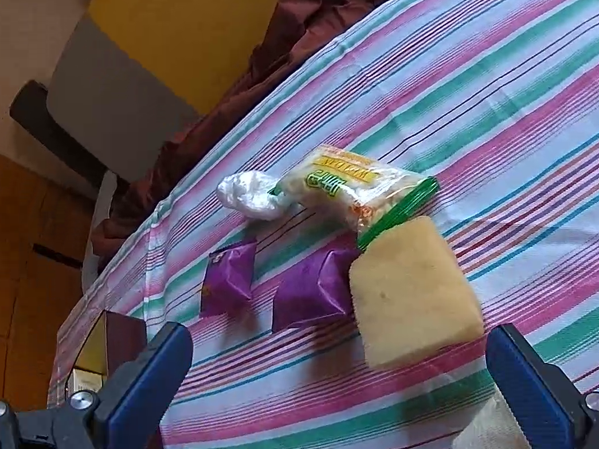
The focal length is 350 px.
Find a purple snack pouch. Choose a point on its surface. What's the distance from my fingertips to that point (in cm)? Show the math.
Where the fingertips would meet: pixel (340, 318), depth ~ 12.9 cm
Purple snack pouch: pixel (230, 269), depth ~ 25.5 cm
Forward = object depth - fingertip depth = 25.5 - 12.9 = 12.6 cm
Right of the fingertips ~ -8.2 cm
Down from the fingertips ~ 0.0 cm
Straight-line distance = sqrt(forward**2 + right**2 + down**2) = sqrt(12.6**2 + (-8.2)**2 + 0.0**2) = 15.0 cm
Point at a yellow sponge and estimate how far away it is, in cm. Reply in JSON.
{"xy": [414, 302], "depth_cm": 14.8}
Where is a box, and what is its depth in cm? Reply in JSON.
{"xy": [115, 341], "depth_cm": 30.8}
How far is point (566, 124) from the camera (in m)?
0.166
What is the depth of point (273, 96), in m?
0.376
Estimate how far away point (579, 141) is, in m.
0.158
